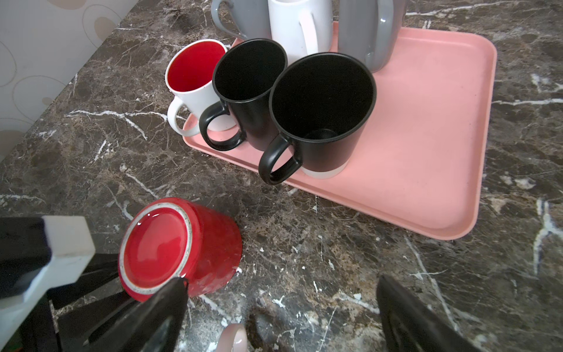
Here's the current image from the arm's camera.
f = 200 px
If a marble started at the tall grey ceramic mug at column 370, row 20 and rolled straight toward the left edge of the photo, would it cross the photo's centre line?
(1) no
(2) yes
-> 2
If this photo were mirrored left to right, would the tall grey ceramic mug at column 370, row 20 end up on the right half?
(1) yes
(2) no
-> 2
